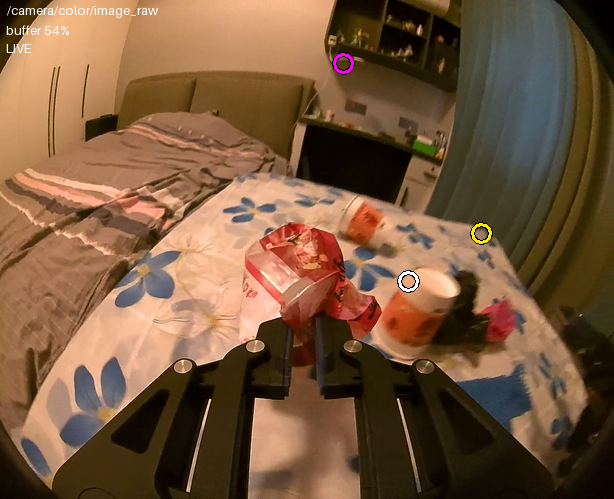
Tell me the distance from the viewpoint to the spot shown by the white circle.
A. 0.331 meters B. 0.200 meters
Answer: B.
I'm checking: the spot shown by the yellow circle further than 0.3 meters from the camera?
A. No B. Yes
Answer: B.
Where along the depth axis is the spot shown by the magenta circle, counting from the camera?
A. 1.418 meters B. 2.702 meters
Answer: A.
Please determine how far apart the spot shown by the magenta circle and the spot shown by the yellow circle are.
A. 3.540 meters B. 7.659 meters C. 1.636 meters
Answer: C.
